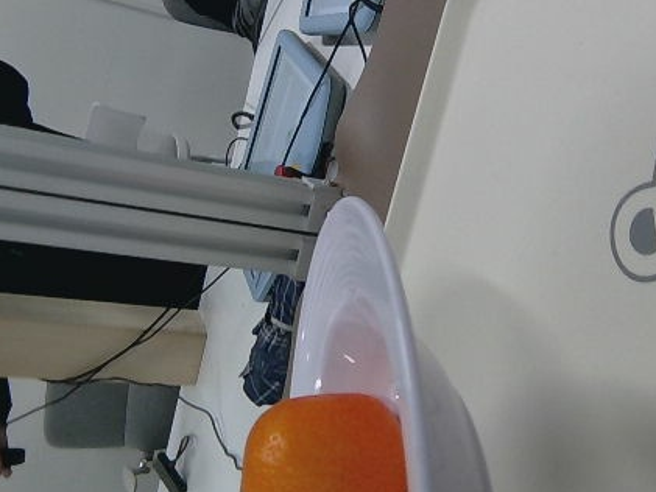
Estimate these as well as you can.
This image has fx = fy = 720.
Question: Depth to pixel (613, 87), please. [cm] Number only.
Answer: 27.9

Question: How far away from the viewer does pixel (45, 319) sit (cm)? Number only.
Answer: 101.2

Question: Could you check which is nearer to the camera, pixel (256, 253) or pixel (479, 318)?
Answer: pixel (479, 318)

